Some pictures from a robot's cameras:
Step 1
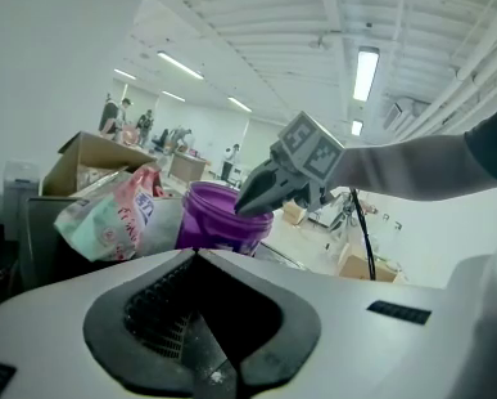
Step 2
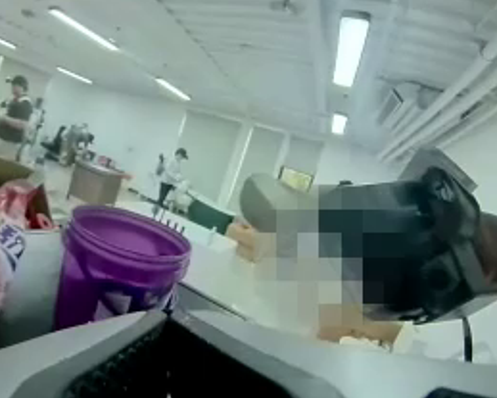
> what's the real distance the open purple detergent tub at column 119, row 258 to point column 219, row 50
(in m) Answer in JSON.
{"result_m": 3.72}
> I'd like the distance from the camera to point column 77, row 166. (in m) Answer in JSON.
{"result_m": 3.90}
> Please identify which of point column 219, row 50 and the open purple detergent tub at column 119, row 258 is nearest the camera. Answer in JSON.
{"result": "open purple detergent tub at column 119, row 258"}
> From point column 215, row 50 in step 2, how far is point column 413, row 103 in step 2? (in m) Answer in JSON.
{"result_m": 2.37}
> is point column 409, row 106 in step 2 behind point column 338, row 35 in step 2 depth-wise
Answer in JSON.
{"result": true}
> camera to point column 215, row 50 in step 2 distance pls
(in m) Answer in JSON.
{"result_m": 3.46}
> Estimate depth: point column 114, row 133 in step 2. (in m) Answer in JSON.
{"result_m": 4.07}
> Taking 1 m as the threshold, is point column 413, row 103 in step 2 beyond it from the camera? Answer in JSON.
{"result": true}
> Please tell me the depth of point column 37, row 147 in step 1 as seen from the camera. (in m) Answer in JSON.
{"result_m": 0.70}
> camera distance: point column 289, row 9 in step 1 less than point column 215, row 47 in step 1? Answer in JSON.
{"result": true}
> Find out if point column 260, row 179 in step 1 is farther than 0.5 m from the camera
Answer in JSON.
{"result": false}
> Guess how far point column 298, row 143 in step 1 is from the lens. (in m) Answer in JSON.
{"result_m": 0.28}
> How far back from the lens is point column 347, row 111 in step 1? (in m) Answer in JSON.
{"result_m": 3.40}
